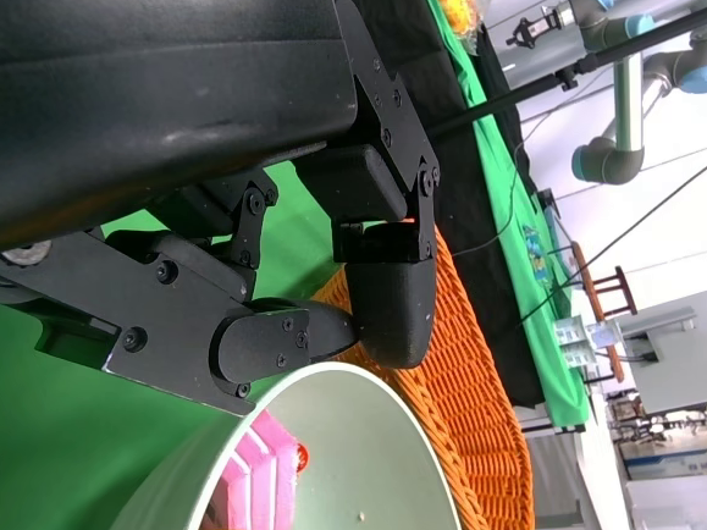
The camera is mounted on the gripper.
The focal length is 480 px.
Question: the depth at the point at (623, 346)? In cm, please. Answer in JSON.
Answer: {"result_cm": 144.6}

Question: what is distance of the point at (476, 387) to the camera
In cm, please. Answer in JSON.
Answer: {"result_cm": 47.2}

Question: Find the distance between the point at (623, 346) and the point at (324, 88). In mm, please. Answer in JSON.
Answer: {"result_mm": 1623}

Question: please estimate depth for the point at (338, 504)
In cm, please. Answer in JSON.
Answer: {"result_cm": 28.1}

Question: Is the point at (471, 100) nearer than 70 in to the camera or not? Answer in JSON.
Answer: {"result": true}

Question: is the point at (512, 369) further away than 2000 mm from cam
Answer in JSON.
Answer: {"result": false}

